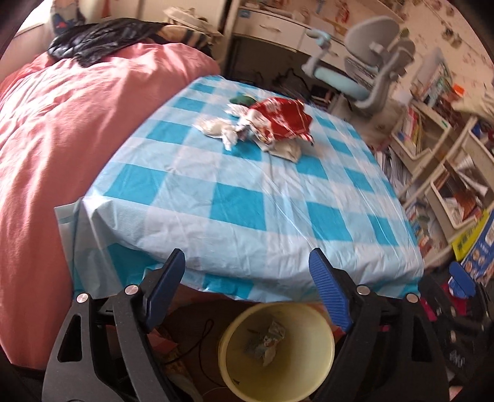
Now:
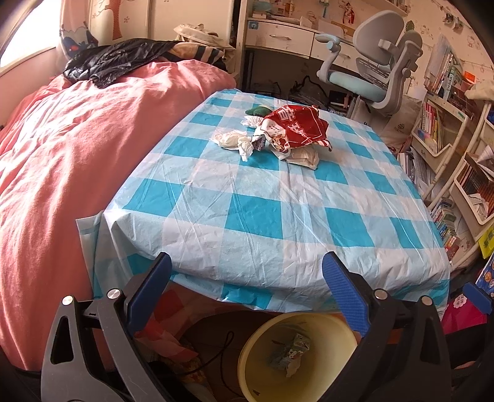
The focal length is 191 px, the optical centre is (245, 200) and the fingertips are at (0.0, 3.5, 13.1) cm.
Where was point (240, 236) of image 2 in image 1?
[225, 227]
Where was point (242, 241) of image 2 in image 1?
[226, 232]
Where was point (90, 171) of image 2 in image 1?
[70, 155]
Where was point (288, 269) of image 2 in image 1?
[271, 260]
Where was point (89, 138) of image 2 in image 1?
[70, 120]
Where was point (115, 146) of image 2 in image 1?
[96, 128]
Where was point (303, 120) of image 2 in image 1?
[288, 113]
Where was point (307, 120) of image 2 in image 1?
[292, 114]
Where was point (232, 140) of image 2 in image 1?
[216, 128]
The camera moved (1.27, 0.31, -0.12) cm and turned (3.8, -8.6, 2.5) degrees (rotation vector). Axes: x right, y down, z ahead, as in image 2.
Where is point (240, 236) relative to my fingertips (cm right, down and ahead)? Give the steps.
In image 1: (225, 227)
Lens distortion: small
Corrected for the turn = (225, 227) rotated by (-3.8, 8.6, -2.5) degrees = (255, 240)
Disparity in x = 255 - 240 = 15 px
Pixels from centre = 255 - 245 = 10 px
Depth = (focal length * move right - pixels from centre * move ahead) / disparity = (191 * 1.27 - 10 * (-0.12)) / 15 = (242.57 - (-1.2)) / 15 = 243.77 / 15 = 16.3 cm
Right of the camera = (x - centre x) * depth / focal length = (240 - 245) * 16.3 / 191 = -0.4 cm
Down from the camera = (y - centre y) * depth / focal length = (236 - 200) * 16.3 / 191 = 3.1 cm
From the fingertips = (right, down, depth) - fingertips = (-0.4, 3.1, 16.3) - (0.0, 3.5, 13.1) = (-0.4, -0.4, 3.2) cm
Between the fingers? no
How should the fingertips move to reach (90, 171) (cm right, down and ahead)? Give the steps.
In image 1: (70, 155)
Lens distortion: too large to triangulate
Depth: about 17.8 cm
Right of the camera: about -19.5 cm
Down from the camera: about -3.6 cm
From the fingertips = (right, down, depth) - fingertips = (-19.5, -3.6, 17.8) - (0.0, 3.5, 13.1) = (-19.5, -7.1, 4.7) cm
Between the fingers? no
